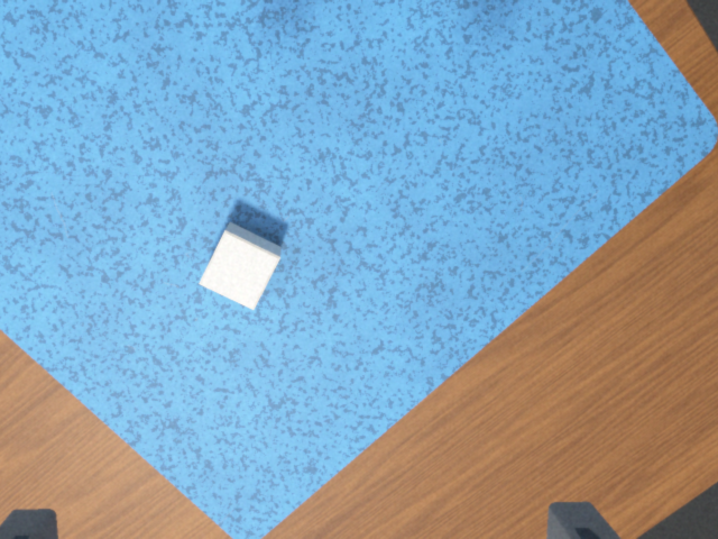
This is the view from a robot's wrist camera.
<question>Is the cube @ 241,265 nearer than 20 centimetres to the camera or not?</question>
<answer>No</answer>
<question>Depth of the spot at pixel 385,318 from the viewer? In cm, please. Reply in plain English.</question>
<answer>Maybe 43 centimetres.</answer>
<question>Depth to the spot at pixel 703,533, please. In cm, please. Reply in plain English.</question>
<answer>Approximately 138 centimetres.</answer>
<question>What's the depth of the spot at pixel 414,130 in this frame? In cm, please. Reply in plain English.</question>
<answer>It's about 40 centimetres away.</answer>
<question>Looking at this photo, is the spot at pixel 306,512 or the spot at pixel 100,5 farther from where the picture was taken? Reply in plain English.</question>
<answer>The spot at pixel 306,512 is the farther one.</answer>
